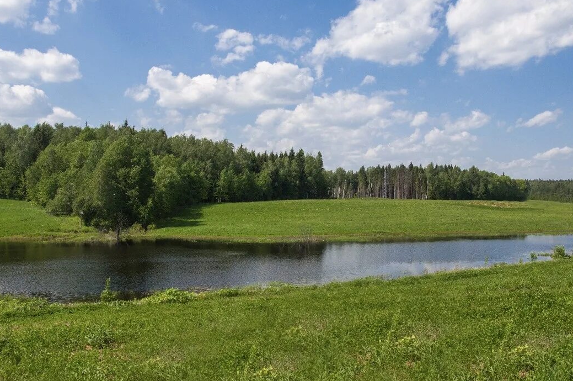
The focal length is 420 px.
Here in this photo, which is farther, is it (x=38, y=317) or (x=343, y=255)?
(x=343, y=255)

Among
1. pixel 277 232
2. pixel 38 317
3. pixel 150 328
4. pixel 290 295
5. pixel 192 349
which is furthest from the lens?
pixel 277 232

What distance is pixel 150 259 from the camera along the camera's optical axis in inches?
1950

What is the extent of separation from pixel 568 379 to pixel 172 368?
946 centimetres

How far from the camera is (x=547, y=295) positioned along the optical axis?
1719 cm

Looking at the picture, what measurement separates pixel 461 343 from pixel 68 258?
161 ft

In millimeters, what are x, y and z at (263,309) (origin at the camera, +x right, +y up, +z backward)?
(-1031, -5438, -19026)

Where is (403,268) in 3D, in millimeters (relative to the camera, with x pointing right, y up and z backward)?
(12172, -8117, -43162)

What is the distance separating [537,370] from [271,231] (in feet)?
220

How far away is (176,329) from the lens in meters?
15.7

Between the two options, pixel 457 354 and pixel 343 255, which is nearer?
pixel 457 354

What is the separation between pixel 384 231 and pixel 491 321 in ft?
203

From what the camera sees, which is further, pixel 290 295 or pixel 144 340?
pixel 290 295

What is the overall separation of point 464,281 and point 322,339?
1618cm

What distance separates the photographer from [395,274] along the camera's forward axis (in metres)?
38.9

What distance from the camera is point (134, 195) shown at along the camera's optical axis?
78979 millimetres

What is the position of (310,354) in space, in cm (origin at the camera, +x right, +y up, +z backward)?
(70, -470, -1194)

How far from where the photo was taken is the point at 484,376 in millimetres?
9183

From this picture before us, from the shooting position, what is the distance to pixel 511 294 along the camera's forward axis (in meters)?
18.4

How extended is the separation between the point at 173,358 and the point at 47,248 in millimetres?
56146

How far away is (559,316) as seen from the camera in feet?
44.3

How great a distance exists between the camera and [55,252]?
55732mm

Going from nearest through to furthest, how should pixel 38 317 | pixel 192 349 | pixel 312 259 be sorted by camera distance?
1. pixel 192 349
2. pixel 38 317
3. pixel 312 259
